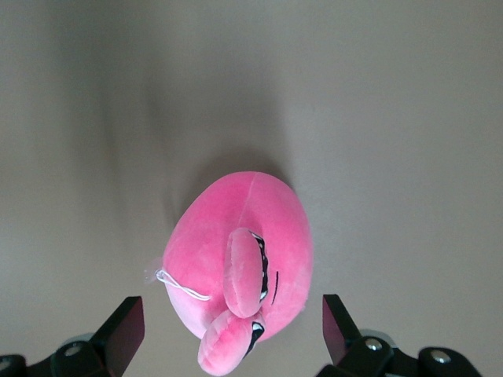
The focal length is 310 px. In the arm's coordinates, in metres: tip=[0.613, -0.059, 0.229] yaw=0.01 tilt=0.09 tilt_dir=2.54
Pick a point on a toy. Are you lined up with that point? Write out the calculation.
Toy: pixel (236, 272)
Spot straight below the gripper: (242, 271)
Offset right in the picture ≈ -0.004 m
Offset up in the picture ≈ 0.000 m
Picture right, in the arm's axes = (cos(yaw), sin(yaw)) = (cos(0.01), sin(0.01)) = (1.000, 0.010)
Picture up, in the arm's axes = (-sin(yaw), cos(yaw)) = (-0.010, 1.000)
Move = offset right * picture right + offset up * picture up = -0.004 * (1.000, 0.010) + 0.000 * (-0.010, 1.000) = (-0.004, 0.000) m
Target = tip + move = (0.613, -0.059) + (-0.004, 0.000) = (0.609, -0.059) m
Length of the move = sqrt((-0.004)^2 + 0.000^2) = 0.004 m
Lined up (within 0.02 m)? 0.004 < 0.02, so yes
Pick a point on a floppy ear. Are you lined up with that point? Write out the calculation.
Floppy ear: pixel (231, 335)
Spot straight below the gripper: (242, 271)
Offset right in the picture ≈ -0.011 m
Offset up in the picture ≈ -0.052 m
Picture right, in the arm's axes = (cos(yaw), sin(yaw)) = (cos(0.01), sin(0.01)) = (1.000, 0.010)
Picture up, in the arm's axes = (-sin(yaw), cos(yaw)) = (-0.010, 1.000)
Move = offset right * picture right + offset up * picture up = -0.011 * (1.000, 0.010) + (-0.052) * (-0.010, 1.000) = (-0.010, -0.052) m
Target = tip + move = (0.613, -0.059) + (-0.010, -0.052) = (0.603, -0.111) m
Length of the move = sqrt((-0.010)^2 + (-0.052)^2) = 0.053 m
Lined up (within 0.02 m)? 0.053 >= 0.02, so no
